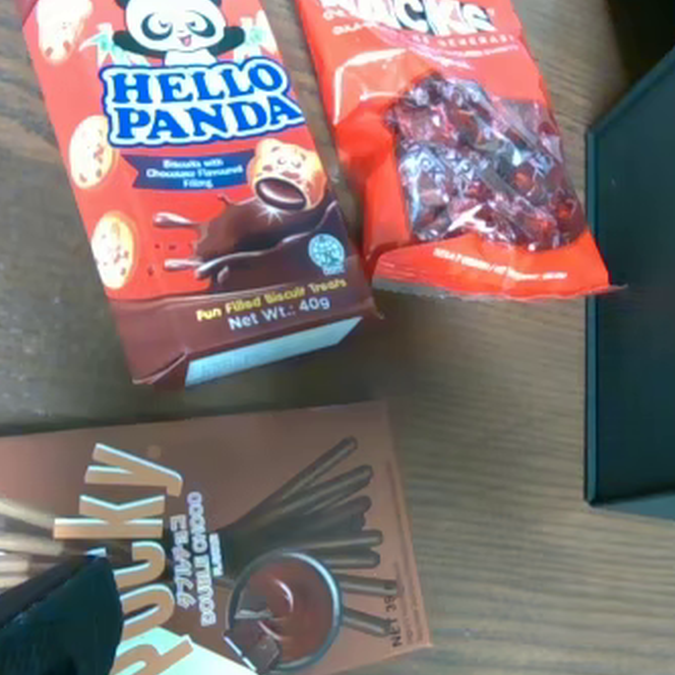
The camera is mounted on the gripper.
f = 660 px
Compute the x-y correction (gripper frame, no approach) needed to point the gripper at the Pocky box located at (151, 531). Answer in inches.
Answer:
left by 2.8 in; down by 1.8 in
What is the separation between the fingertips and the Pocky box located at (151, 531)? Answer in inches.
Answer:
4.2 in
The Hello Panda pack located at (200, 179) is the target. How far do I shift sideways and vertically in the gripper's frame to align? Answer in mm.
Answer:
left by 63 mm; up by 35 mm
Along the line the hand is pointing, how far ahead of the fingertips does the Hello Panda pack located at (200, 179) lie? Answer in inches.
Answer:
4.9 in
